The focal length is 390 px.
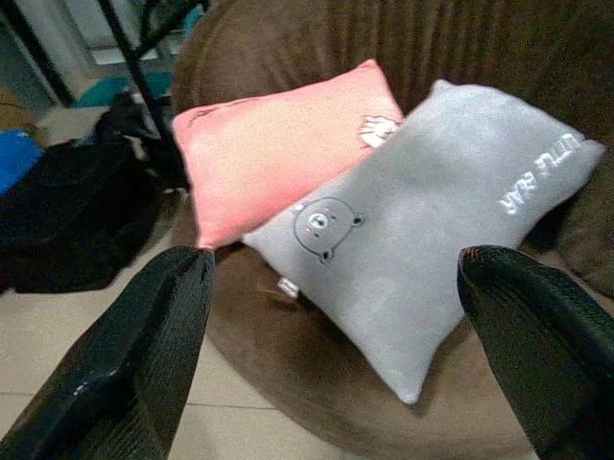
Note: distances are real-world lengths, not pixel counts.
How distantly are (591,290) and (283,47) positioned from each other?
63.0 centimetres

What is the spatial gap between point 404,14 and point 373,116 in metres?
0.22

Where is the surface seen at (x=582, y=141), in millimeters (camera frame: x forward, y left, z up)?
(474, -336, 106)

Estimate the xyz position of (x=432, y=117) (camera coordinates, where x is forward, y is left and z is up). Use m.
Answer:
(0.506, -0.164, 0.144)

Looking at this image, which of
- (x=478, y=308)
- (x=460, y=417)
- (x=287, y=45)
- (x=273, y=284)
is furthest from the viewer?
(x=287, y=45)

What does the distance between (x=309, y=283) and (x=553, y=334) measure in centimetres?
37.5

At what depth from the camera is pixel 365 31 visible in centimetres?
71.3

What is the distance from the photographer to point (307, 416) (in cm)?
47.2

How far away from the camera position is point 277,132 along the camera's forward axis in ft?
2.01

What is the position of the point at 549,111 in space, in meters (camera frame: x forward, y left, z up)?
(0.576, -0.359, 0.172)

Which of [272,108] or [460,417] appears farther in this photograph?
[272,108]

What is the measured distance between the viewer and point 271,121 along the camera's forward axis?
24.65 inches

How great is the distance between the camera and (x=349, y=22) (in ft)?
2.35

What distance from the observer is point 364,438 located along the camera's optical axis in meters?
0.45

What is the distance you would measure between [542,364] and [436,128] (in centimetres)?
45.9

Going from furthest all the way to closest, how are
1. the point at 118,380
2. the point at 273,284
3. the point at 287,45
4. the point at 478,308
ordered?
1. the point at 287,45
2. the point at 273,284
3. the point at 478,308
4. the point at 118,380

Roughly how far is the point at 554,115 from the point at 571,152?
141mm

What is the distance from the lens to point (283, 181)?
0.56 metres

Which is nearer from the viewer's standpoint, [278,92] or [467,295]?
[467,295]

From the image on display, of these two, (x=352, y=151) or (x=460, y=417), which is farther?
(x=352, y=151)

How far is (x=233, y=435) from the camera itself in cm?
80.5

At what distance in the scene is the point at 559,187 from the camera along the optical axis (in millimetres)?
456
